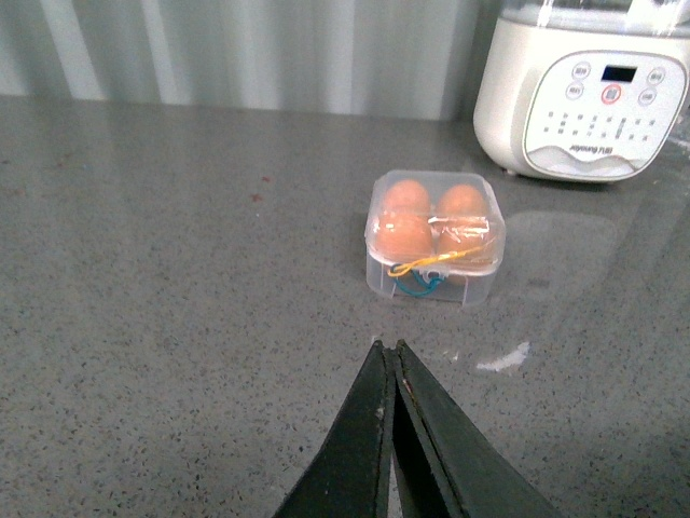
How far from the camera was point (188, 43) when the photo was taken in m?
0.683

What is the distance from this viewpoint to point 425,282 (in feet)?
1.017

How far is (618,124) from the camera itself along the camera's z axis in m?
0.455

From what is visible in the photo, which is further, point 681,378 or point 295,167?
point 295,167

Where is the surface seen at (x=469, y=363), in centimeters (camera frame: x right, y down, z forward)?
(8.0, 6.3, 27.6)

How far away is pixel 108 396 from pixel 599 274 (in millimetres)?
381

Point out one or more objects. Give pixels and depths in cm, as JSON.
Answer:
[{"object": "box", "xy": [433, 237], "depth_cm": 30.5}]

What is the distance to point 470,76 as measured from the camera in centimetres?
69.9

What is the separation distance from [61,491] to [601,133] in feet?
1.790

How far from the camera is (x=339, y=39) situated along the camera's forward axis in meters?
0.675

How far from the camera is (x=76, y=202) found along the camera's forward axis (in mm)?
427

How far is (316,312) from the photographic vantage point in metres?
0.308

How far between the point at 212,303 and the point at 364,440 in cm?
26.1

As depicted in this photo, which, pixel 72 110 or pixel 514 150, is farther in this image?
pixel 72 110

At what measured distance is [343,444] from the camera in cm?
6.7

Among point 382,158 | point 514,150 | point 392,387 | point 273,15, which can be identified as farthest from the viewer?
point 273,15

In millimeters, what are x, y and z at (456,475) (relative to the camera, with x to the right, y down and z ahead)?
(16, 30, 61)

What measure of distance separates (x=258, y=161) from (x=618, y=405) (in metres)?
0.448
